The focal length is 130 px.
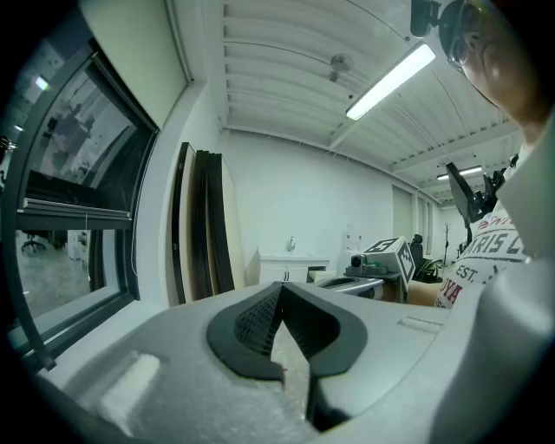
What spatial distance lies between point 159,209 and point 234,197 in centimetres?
107.0

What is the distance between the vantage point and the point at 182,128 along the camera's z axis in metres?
0.832

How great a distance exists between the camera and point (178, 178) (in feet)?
2.877

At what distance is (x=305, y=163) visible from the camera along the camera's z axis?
7.468ft

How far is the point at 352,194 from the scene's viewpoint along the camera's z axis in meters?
2.489

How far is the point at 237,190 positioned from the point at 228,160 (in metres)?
0.537

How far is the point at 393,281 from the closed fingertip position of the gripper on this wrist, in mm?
148

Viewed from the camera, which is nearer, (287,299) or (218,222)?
(287,299)

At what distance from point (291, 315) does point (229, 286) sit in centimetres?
115.4

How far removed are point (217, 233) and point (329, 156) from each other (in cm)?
254.3

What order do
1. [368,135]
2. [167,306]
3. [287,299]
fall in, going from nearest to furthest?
1. [287,299]
2. [167,306]
3. [368,135]

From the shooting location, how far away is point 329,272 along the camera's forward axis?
5.750 ft

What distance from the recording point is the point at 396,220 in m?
2.882

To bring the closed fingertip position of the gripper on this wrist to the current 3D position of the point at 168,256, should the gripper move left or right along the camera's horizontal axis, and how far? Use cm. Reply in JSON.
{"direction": "left", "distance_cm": 87.4}

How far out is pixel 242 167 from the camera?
2.003 m

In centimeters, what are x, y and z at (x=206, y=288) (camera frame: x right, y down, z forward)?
(-62.3, 58.4, 98.3)

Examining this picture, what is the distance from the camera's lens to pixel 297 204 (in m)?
2.175

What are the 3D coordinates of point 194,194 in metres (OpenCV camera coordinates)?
(-0.722, -0.230, 1.004)

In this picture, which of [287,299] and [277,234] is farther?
[277,234]

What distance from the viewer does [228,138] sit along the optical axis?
6.449 ft

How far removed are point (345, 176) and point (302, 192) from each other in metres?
1.112

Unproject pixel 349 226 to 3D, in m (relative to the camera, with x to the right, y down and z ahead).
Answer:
(1.258, 0.096, 2.143)

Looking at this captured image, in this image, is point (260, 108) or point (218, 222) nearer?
point (218, 222)

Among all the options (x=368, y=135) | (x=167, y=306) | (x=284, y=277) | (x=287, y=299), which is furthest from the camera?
(x=368, y=135)

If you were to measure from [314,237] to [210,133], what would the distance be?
7.352 ft

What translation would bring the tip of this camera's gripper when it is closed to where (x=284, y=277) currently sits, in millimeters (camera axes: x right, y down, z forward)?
(73, 669, 1504)

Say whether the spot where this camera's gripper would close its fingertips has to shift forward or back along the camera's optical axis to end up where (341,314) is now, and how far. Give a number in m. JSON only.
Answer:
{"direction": "back", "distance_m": 0.056}
